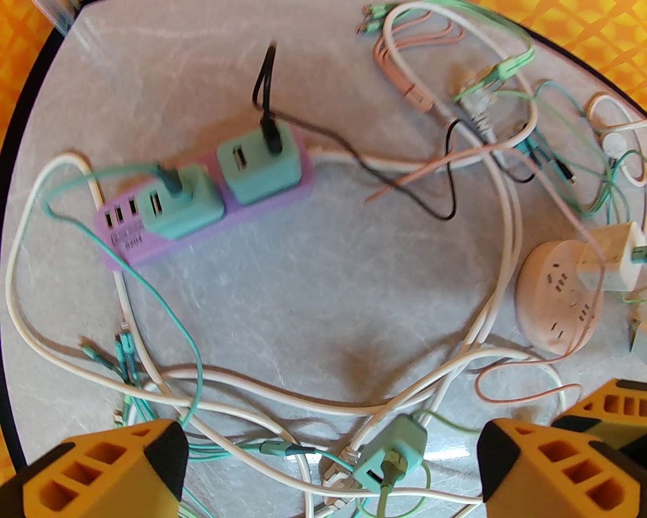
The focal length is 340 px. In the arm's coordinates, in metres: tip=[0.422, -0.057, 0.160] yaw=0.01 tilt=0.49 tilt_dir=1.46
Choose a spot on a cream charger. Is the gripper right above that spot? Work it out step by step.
Cream charger: pixel (606, 264)
Where the gripper would land: (292, 338)
Gap right in the picture ~ 0.235 m
Gap up in the picture ~ 0.053 m
Picture right, in the arm's axes = (cos(yaw), sin(yaw)) = (cos(0.01), sin(0.01)) = (1.000, 0.010)
Picture up, in the arm's axes = (-sin(yaw), cos(yaw)) = (-0.010, 1.000)
Move = gap right * picture right + gap up * picture up = 0.235 * (1.000, 0.010) + 0.053 * (-0.010, 1.000) = (0.234, 0.055) m
New position = tip + move = (0.422, -0.057) + (0.234, 0.055) = (0.656, -0.002) m
Distance to move = sqrt(0.234**2 + 0.055**2) = 0.240 m
Lined up (within 0.02 m)? 0.240 >= 0.02, so no
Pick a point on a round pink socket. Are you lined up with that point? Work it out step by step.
Round pink socket: pixel (555, 313)
Where the gripper would land: (292, 338)
Gap right in the picture ~ 0.209 m
Gap up in the picture ~ 0.013 m
Picture right, in the arm's axes = (cos(yaw), sin(yaw)) = (cos(0.01), sin(0.01)) = (1.000, 0.010)
Picture up, in the arm's axes = (-sin(yaw), cos(yaw)) = (-0.010, 1.000)
Move = gap right * picture right + gap up * picture up = 0.209 * (1.000, 0.010) + 0.013 * (-0.010, 1.000) = (0.209, 0.015) m
New position = tip + move = (0.422, -0.057) + (0.209, 0.015) = (0.631, -0.042) m
Distance to move = sqrt(0.209**2 + 0.015**2) = 0.210 m
Lined up (within 0.02 m)? 0.210 >= 0.02, so no
